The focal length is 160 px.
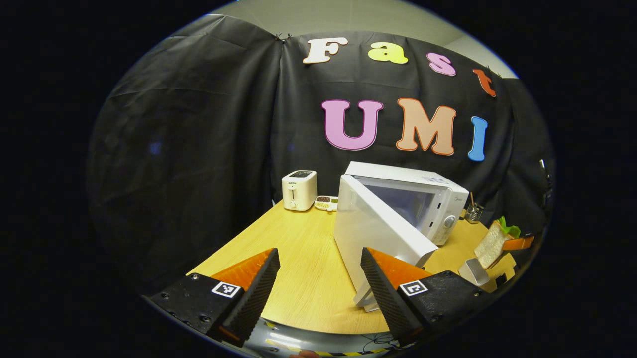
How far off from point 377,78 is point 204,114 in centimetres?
83.5

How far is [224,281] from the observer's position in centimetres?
7.3

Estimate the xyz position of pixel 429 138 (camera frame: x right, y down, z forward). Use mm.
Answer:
(570, -254, 644)

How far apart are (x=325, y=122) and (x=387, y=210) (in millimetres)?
702

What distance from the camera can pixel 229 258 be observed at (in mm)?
333

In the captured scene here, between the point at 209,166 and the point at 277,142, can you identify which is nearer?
the point at 209,166

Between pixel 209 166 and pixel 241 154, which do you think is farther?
pixel 241 154

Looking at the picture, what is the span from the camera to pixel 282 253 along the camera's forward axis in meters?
0.394

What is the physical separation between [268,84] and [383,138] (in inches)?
27.77

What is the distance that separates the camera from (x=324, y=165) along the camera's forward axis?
0.864 meters

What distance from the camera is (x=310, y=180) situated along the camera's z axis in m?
0.680

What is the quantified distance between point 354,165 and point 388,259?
47.9cm

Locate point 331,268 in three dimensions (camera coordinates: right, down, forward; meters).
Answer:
(0.033, 0.248, 0.349)

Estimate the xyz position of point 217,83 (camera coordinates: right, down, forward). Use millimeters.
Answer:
(-430, -475, 441)

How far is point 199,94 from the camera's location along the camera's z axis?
0.390 meters

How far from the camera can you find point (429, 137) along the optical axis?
64.2cm

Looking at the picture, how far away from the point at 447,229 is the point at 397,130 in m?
0.566

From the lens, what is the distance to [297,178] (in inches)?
25.37

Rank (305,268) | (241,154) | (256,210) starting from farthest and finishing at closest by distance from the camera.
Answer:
(256,210) > (241,154) > (305,268)

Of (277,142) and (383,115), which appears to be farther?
(277,142)

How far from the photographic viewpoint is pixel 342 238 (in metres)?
0.384

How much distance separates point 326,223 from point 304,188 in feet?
0.584

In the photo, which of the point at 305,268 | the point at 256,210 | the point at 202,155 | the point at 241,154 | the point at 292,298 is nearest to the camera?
the point at 292,298
